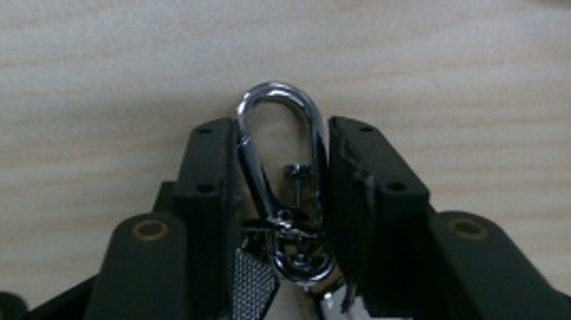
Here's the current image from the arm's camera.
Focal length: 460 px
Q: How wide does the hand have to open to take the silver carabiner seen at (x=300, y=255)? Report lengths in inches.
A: 0.6
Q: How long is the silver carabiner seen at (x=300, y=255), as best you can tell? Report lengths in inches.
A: 1.8
